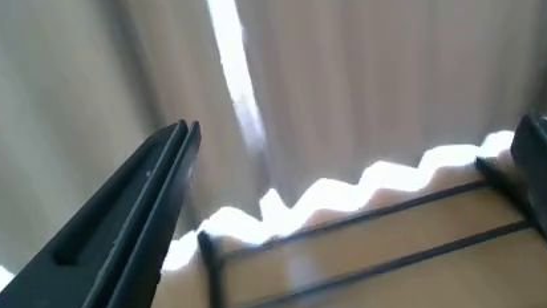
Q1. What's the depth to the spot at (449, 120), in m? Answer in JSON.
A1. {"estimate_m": 1.076}

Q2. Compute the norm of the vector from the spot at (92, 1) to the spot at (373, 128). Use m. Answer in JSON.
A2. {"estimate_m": 0.646}

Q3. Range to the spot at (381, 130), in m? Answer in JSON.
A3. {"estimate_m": 1.056}

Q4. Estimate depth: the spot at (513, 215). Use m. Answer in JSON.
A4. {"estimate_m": 0.974}

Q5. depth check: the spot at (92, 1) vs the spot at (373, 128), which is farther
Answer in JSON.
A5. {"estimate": "spot at (373, 128)"}

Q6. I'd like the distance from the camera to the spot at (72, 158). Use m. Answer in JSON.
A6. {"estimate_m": 0.960}

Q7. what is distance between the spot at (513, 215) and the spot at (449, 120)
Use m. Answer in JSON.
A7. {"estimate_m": 0.281}

